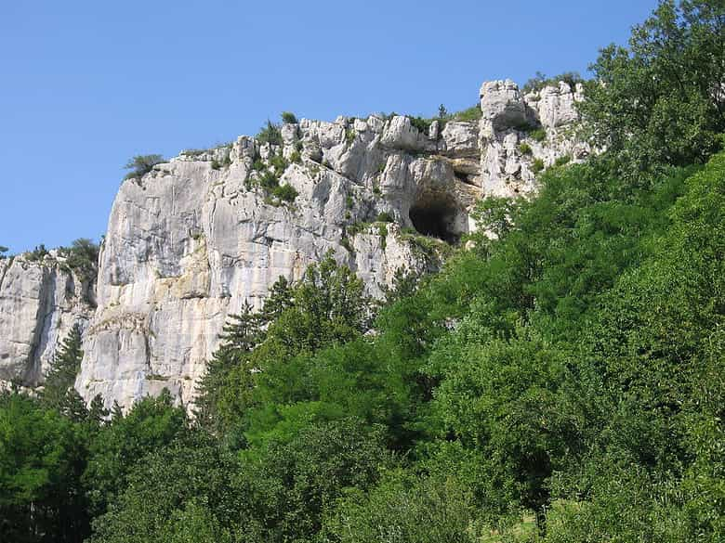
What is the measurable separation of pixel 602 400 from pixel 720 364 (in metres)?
4.08

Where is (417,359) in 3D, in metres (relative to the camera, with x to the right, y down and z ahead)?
(2.01, 3.21, 34.50)

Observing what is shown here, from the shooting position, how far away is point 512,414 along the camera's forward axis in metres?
25.0

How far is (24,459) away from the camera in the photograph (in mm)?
38406

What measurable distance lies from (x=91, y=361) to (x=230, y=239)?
45.3ft

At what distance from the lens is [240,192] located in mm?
66562

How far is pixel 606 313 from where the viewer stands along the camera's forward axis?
26.8 meters

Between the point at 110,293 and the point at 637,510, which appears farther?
the point at 110,293

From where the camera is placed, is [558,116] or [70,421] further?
[558,116]

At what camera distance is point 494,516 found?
77.7 feet

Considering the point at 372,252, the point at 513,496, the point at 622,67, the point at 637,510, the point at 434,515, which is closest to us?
the point at 637,510

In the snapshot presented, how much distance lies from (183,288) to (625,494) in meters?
52.3

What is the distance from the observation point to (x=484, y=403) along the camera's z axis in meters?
26.0

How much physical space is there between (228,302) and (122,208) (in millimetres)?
13505

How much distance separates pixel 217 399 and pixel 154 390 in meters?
17.0

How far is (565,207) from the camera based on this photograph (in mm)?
37688

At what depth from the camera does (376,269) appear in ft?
210

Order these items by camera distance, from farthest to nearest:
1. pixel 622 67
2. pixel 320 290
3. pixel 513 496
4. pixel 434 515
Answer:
pixel 320 290 > pixel 622 67 > pixel 513 496 > pixel 434 515

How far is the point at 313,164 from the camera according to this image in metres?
67.6

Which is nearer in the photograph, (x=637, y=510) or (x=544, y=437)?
(x=637, y=510)

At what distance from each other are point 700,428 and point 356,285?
34.6 m

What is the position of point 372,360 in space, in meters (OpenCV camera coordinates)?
(0.36, 3.29, 34.97)

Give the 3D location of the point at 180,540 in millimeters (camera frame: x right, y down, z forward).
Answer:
(-4494, 6667, 23453)
